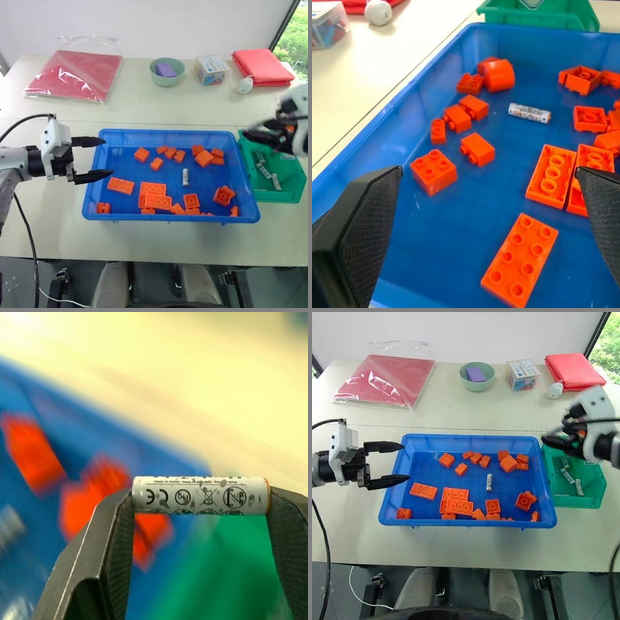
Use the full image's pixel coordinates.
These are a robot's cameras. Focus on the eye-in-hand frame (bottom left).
From this vantage point, how far off is the battery at x=200, y=496? Measure in inches.
That's 3.6in.
How wide is the battery at x=200, y=496, for grasping purposes? Measure in inches.
It's about 0.5in across.
What's the real length of the battery at x=200, y=496, longest dimension? Measure in inches.
Looks like 1.8in.
